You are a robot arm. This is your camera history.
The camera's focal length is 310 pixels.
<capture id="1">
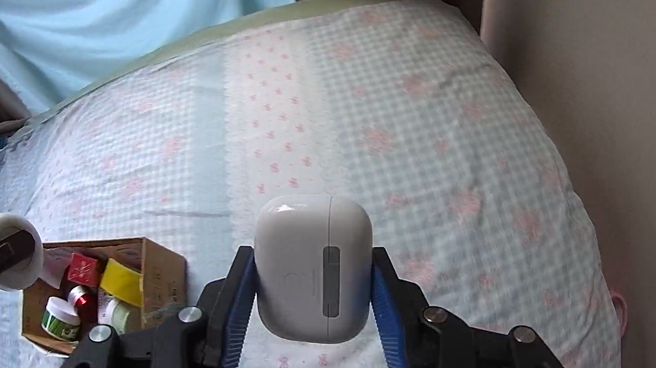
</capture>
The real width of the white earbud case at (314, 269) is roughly 39 mm.
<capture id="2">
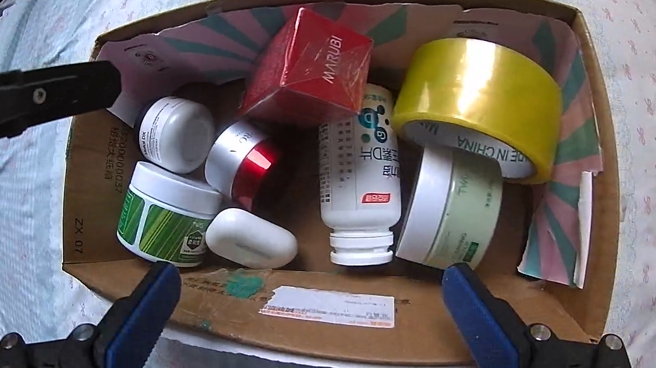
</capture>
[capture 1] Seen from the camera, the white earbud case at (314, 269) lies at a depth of 100 mm.
